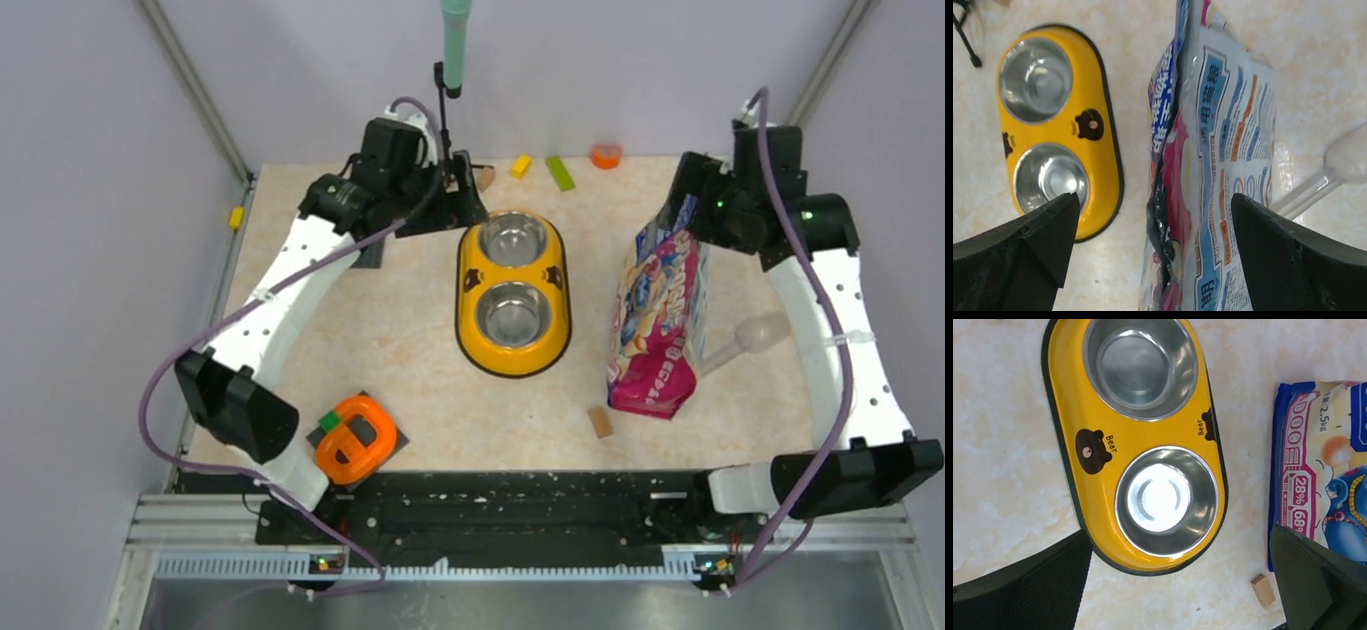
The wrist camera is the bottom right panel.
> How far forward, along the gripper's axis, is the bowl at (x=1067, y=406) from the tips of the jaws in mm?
224
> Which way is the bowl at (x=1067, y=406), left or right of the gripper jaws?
left
